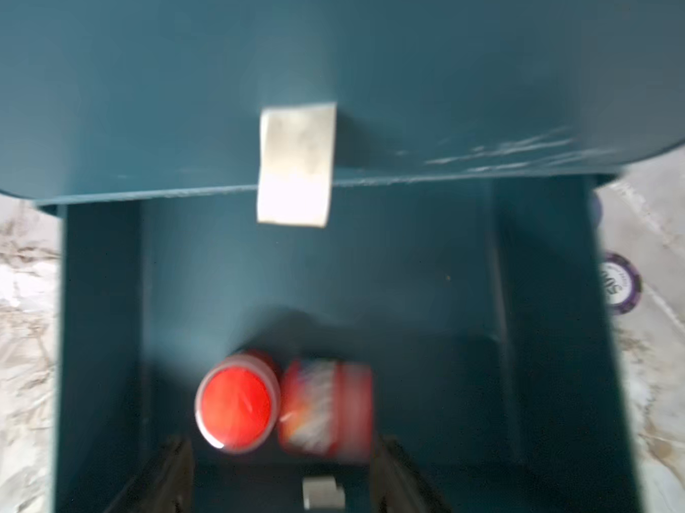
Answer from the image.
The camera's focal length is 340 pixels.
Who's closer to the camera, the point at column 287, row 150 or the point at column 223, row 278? That would be the point at column 287, row 150.
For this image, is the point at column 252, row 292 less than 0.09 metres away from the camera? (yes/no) no
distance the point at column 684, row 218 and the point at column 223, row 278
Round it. Around 0.31 metres.
